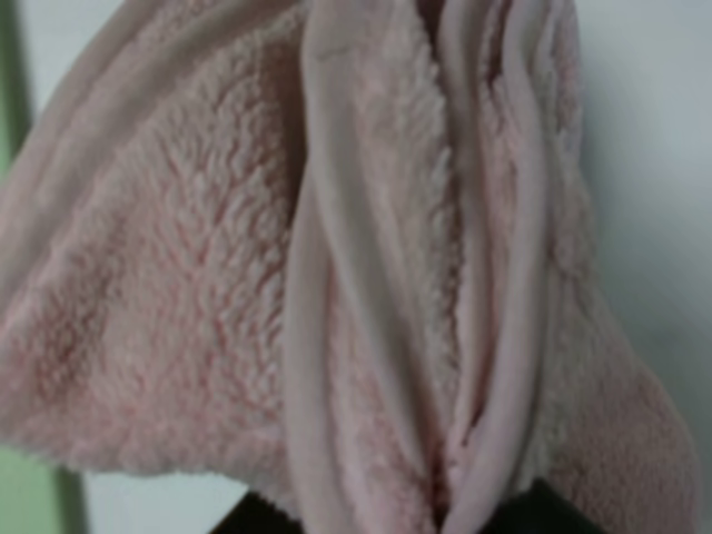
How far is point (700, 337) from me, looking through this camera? 11.5 in
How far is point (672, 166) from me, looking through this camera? 11.7 in
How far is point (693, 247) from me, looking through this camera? 11.6 in
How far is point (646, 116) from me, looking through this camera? 11.6 in
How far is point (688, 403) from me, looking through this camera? 11.6 in
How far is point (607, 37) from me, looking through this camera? 11.6 in
